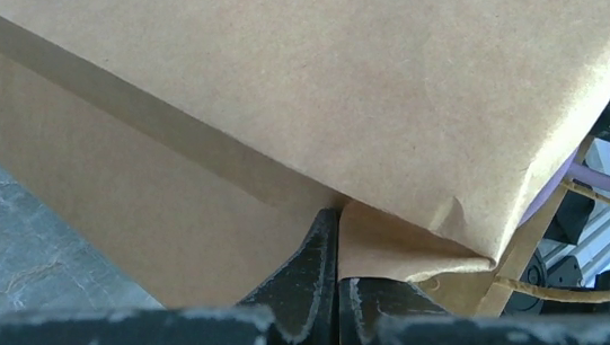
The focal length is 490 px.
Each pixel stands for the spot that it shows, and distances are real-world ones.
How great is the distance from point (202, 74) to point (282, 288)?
68 mm

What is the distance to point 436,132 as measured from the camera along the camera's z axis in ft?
0.35

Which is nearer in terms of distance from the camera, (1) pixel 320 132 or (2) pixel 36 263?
(1) pixel 320 132

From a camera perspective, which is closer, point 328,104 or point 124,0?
point 328,104

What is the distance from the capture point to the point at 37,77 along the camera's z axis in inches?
7.21

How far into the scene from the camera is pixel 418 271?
98 mm

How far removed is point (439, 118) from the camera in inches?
4.24

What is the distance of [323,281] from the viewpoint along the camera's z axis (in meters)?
0.09

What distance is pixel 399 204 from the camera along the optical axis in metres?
0.10

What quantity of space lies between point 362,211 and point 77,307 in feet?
0.85

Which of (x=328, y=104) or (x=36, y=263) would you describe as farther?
(x=36, y=263)

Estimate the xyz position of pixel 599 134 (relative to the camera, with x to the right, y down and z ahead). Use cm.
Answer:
(13.3, -1.7, 20.9)

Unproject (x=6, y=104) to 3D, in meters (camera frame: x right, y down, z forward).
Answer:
(-0.121, -0.028, 0.207)

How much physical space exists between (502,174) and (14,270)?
0.29m

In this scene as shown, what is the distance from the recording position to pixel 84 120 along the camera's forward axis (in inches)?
7.04

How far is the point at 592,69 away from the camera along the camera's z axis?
0.357 ft

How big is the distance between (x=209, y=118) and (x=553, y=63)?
8.5cm
